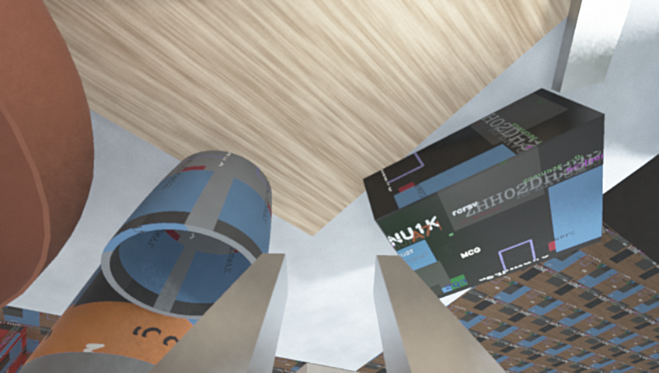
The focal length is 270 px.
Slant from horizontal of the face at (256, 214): 88 deg
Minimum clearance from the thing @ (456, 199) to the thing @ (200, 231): 5.3 centimeters
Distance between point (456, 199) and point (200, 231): 11.3 centimeters
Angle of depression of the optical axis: 54 deg
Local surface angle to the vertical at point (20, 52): 7 deg
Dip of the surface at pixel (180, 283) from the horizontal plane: 89 deg
